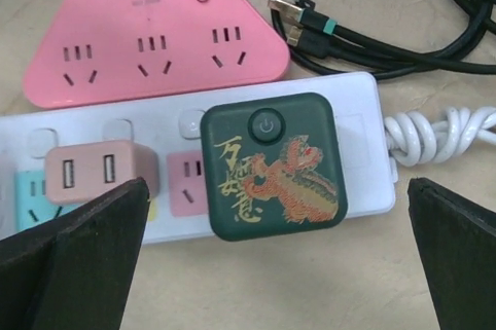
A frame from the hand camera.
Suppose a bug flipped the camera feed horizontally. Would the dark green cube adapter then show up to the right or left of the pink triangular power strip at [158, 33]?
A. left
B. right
A
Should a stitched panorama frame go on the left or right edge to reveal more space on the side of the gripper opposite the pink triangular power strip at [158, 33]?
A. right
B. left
A
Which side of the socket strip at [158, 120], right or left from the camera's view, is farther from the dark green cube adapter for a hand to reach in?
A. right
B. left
B
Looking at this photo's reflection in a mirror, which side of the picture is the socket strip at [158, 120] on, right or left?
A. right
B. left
A
